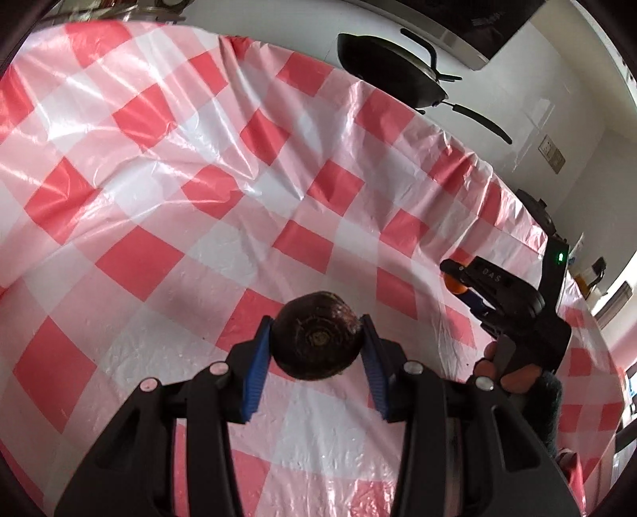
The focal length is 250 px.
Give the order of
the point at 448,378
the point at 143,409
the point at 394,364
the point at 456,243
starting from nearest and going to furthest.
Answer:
1. the point at 143,409
2. the point at 394,364
3. the point at 448,378
4. the point at 456,243

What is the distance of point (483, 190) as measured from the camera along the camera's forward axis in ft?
0.836

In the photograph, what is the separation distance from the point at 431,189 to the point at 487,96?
0.744 meters

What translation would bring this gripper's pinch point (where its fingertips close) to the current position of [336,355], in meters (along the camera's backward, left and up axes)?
(0.035, -0.008, -0.004)

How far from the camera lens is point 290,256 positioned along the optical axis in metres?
0.221

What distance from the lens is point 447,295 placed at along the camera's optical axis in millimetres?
306

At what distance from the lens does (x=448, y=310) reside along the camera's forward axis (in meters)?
0.283

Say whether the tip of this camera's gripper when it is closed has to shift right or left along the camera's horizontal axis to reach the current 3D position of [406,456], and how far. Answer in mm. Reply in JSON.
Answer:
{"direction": "right", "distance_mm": 22}

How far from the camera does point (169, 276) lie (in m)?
0.150

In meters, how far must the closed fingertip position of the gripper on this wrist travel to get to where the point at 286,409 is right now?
0.056

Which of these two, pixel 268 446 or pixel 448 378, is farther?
pixel 448 378

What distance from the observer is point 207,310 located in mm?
149

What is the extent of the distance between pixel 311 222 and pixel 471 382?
0.772 feet

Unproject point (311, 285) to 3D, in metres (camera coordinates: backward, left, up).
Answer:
(-0.208, 0.005, -0.020)

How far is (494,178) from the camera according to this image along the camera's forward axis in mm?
249

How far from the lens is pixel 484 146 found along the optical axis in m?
0.695

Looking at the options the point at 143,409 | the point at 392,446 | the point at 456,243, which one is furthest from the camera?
the point at 456,243

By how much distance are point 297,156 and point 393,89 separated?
1.152 ft

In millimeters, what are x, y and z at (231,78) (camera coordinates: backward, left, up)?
(-219, 105, 222)

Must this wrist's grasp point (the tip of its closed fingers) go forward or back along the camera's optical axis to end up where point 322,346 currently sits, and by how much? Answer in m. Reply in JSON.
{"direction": "back", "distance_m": 0.034}

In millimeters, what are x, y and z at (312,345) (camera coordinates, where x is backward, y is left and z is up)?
(-97, 2, -34)

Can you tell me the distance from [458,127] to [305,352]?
937 mm

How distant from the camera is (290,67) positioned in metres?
0.221

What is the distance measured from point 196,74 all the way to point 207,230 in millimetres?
168

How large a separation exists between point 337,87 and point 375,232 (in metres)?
0.191

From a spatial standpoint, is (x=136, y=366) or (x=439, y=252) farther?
(x=439, y=252)
